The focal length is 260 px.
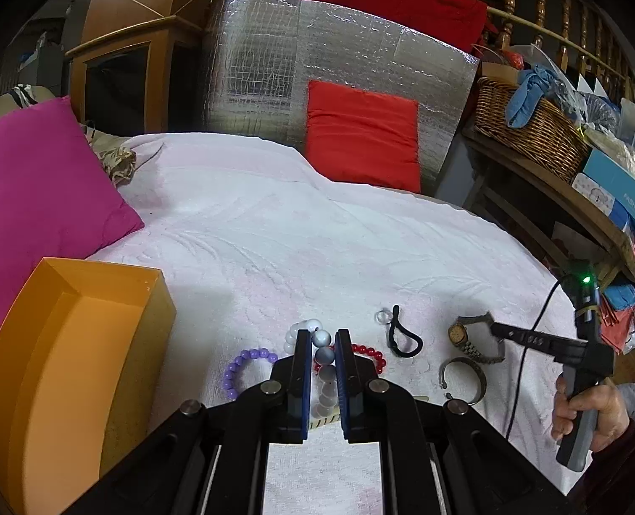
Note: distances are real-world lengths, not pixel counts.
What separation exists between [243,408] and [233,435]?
0.46 inches

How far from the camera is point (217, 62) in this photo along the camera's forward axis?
2.222 ft

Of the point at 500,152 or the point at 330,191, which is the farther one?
the point at 500,152

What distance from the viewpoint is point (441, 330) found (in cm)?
28.6

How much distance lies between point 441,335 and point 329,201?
31.3 cm

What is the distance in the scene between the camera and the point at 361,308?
11.67 inches

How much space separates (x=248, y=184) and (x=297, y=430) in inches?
18.83

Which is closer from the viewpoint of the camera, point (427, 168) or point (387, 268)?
point (387, 268)

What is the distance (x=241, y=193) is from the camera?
0.473 m

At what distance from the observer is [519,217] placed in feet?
2.694

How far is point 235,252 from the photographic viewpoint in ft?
1.103

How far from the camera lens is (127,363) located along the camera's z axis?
0.133m

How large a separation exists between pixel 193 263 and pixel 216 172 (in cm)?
24.6

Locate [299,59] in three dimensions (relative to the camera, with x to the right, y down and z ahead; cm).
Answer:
(-6.4, -69.6, 70.8)

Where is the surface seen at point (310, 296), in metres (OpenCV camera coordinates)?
(-0.008, 0.045, 0.300)

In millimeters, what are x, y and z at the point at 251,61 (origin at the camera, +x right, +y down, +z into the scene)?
(-230, -696, 698)

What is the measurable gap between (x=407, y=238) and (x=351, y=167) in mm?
371

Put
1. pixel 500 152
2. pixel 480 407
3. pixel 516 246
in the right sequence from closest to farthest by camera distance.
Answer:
pixel 480 407 → pixel 516 246 → pixel 500 152

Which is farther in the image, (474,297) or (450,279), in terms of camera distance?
(450,279)

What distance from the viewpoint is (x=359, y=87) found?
0.782 metres

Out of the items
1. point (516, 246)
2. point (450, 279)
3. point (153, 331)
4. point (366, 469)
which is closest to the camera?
point (366, 469)

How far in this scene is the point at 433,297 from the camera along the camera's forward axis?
1.061 ft

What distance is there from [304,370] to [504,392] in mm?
293
